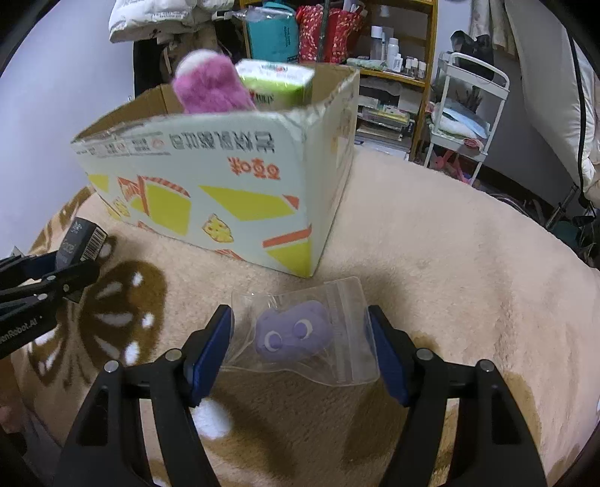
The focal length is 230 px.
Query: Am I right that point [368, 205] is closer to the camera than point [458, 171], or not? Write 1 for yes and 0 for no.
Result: 1
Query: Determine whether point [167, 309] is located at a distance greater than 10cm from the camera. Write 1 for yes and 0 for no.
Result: 1
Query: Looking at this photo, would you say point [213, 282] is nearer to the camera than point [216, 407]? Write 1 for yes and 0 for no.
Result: 0
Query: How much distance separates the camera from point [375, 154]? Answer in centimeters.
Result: Roughly 26.6cm.
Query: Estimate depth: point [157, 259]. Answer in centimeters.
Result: About 17.5cm.
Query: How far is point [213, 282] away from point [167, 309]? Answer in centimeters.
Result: Straight line: 4.3cm.
